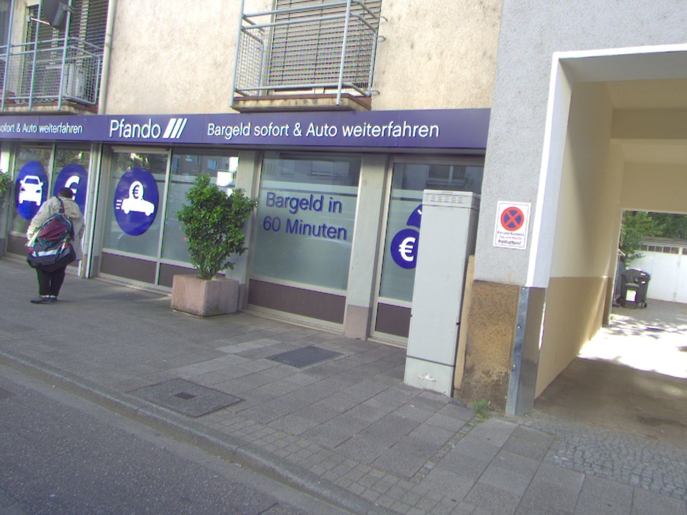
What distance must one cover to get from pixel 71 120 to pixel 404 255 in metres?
6.81

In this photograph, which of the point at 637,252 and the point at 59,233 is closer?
the point at 59,233

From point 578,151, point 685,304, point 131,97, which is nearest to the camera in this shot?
point 578,151

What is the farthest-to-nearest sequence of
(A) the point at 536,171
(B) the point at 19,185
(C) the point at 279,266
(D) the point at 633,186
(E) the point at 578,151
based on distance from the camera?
1. (D) the point at 633,186
2. (B) the point at 19,185
3. (C) the point at 279,266
4. (E) the point at 578,151
5. (A) the point at 536,171

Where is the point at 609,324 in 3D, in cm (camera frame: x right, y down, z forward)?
(707, 172, 1329)

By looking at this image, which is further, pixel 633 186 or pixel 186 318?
pixel 633 186

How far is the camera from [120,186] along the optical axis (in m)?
9.79

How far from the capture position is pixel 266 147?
7.50 m

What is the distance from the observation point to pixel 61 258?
7122 mm

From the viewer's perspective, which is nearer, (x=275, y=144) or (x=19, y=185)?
(x=275, y=144)

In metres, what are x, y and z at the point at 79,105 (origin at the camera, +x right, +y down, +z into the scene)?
(-5.01, -2.79, 10.14)

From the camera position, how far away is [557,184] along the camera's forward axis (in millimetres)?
4581

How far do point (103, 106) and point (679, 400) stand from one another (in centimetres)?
1027

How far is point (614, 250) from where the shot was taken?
1327 cm

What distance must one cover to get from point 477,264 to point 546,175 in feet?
3.19

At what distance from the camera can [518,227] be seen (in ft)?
14.8

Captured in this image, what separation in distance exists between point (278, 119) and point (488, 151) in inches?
118

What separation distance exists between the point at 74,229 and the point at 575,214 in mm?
6760

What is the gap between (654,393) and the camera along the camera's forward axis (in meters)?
5.96

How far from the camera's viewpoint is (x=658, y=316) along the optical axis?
17123 millimetres

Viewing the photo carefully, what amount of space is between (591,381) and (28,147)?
12.2 metres

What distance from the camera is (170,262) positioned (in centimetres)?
901

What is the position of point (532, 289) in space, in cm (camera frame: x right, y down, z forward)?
(165, 26, 442)
